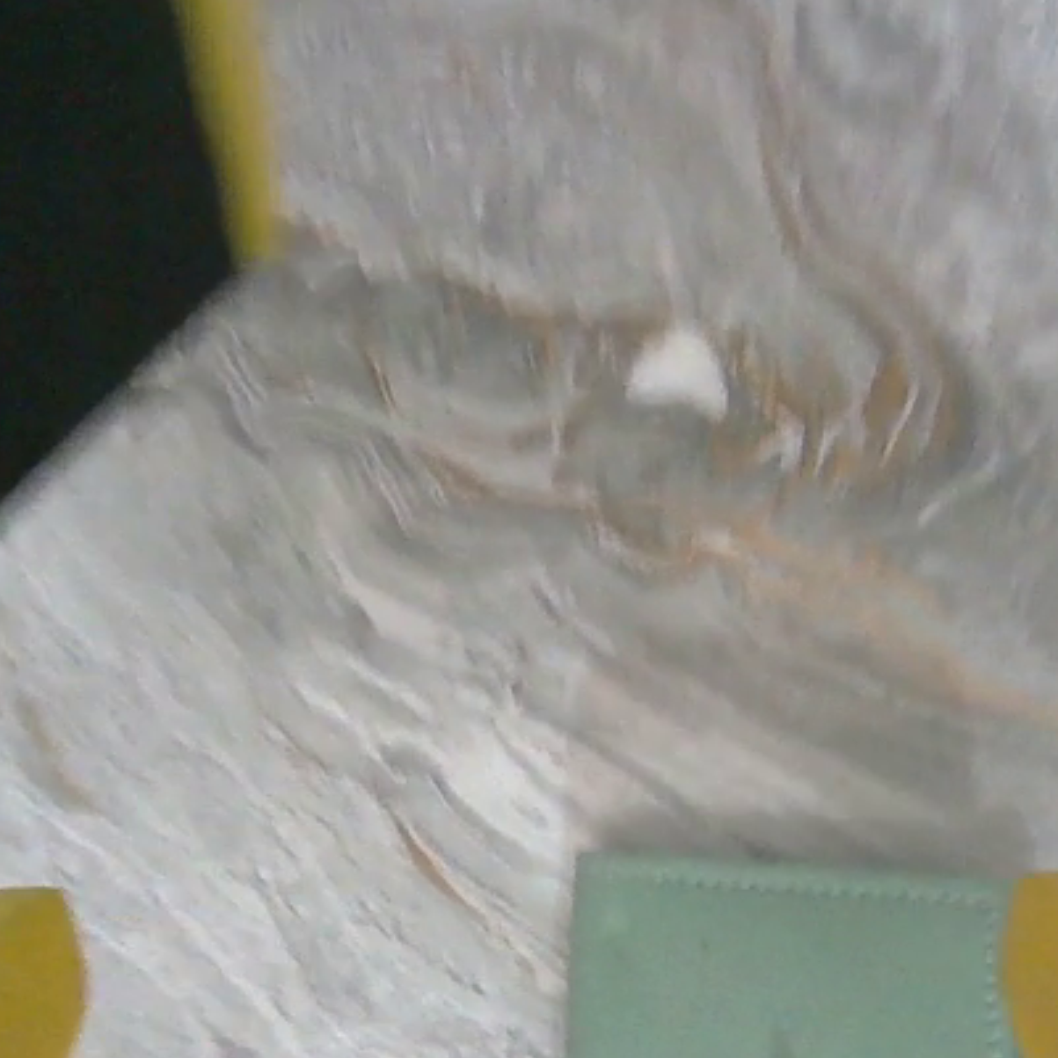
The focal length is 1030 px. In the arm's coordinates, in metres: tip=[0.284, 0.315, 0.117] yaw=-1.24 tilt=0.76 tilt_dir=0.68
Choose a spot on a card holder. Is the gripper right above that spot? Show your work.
Card holder: at (792, 1019)
Going straight down, the gripper lands at: (721, 871)
Error right in the image ~ 0.011 m
Error up in the image ~ -0.026 m
Image right, in the arm's axes = (cos(yaw), sin(yaw)) = (cos(-1.24), sin(-1.24)) = (0.325, -0.946)
Image up, in the arm's axes = (-sin(yaw), cos(yaw)) = (0.946, 0.325)
Move = error right * image right + error up * image up = 0.011 * (0.325, -0.946) + (-0.026) * (0.946, 0.325) = (-0.021, -0.019) m
Target = tip + move = (0.284, 0.315) + (-0.021, -0.019) = (0.263, 0.296) m
Distance to move = sqrt((-0.021)**2 + (-0.019)**2) = 0.028 m
Lined up (within 0.02 m)? 0.028 >= 0.02, so no
